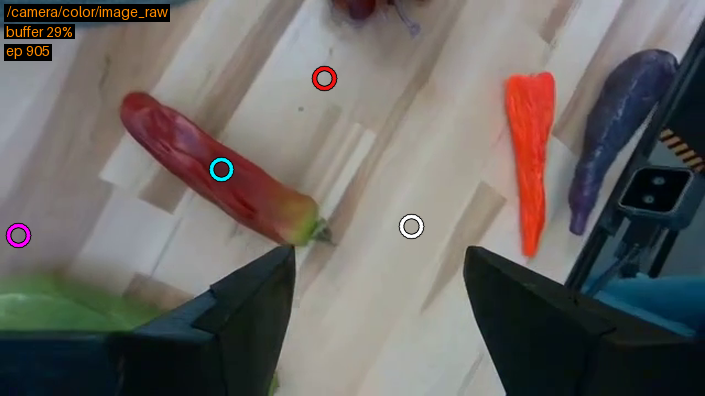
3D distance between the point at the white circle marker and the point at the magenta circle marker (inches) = 9.4
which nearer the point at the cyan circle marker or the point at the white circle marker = point at the cyan circle marker
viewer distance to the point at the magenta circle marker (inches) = 7.6
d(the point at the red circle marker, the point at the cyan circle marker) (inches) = 3.7
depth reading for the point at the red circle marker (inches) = 9.3
